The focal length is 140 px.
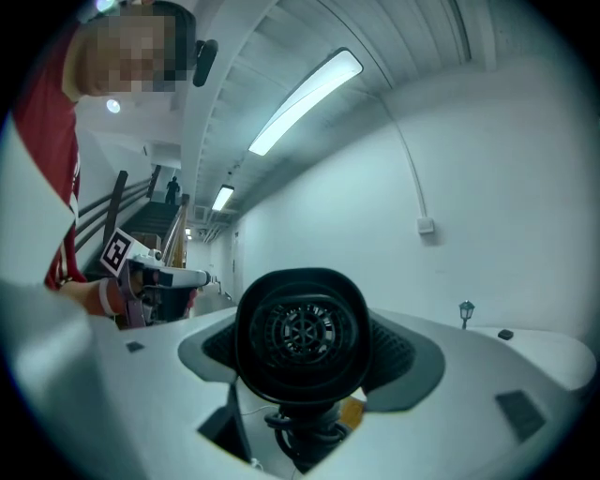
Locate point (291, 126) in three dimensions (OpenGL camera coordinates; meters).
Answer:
(-0.100, 0.935, -0.996)

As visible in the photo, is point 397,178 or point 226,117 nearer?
point 397,178

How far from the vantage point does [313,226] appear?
1.407m

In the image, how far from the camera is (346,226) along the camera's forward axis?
3.672ft

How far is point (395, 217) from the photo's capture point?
0.832 meters

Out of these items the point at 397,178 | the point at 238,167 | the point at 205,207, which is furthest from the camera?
the point at 205,207

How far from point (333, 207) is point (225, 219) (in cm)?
380.6

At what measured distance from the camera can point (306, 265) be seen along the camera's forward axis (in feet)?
4.683

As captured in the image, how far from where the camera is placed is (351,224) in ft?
3.575

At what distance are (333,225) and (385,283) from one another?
0.633 metres

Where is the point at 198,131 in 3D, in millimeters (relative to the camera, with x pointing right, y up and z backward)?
(-1063, 1077, -1028)

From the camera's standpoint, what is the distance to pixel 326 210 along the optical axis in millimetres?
1294

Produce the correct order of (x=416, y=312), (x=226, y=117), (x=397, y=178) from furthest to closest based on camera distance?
1. (x=226, y=117)
2. (x=397, y=178)
3. (x=416, y=312)

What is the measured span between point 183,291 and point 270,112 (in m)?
1.691

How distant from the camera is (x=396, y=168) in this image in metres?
0.832

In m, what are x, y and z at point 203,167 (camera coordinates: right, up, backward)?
(-1.609, 1.144, -1.871)

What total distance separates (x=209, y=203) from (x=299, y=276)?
3.872 meters

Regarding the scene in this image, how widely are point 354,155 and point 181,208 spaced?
2.740 m

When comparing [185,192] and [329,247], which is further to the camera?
[185,192]

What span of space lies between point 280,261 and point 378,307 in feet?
4.094

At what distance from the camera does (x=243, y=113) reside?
3.676 ft

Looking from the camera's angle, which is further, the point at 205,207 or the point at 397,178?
the point at 205,207

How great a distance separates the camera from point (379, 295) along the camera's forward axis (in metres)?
0.854
